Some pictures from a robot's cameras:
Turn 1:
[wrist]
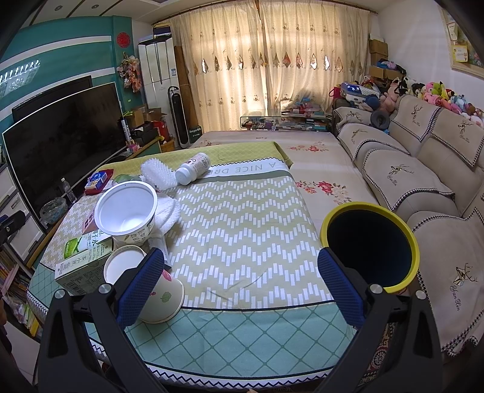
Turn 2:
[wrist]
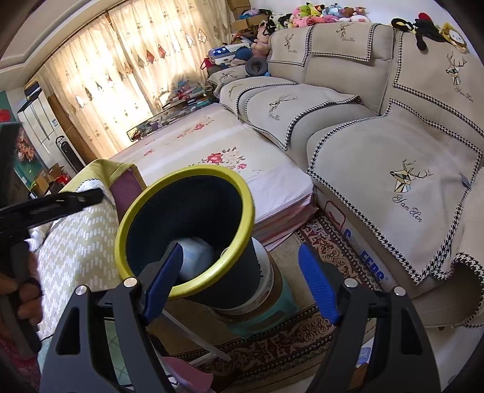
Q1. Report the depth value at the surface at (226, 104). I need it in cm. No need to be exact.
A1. approximately 166 centimetres

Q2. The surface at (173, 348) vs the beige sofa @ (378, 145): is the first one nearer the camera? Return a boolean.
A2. false

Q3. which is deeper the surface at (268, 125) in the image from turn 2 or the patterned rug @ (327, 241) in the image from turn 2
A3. the surface at (268, 125) in the image from turn 2

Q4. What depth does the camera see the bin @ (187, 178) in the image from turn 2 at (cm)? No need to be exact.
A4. approximately 33 centimetres

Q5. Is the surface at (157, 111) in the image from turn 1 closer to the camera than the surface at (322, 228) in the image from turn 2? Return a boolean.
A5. false

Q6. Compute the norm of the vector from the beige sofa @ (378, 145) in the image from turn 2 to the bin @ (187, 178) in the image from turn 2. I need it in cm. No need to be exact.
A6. approximately 62 centimetres

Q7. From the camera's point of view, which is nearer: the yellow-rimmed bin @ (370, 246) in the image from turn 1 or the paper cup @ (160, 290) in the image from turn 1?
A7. the paper cup

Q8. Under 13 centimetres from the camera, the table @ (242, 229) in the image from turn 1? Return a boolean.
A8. false

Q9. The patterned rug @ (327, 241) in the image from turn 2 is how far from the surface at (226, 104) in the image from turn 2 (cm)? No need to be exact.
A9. approximately 152 centimetres

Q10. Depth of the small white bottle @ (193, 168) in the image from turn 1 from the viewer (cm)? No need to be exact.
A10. approximately 40 centimetres

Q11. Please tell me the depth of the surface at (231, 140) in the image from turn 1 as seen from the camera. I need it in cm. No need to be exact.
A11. approximately 219 centimetres

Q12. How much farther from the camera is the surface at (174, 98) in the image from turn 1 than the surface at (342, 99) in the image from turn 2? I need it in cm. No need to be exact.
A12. 130 centimetres

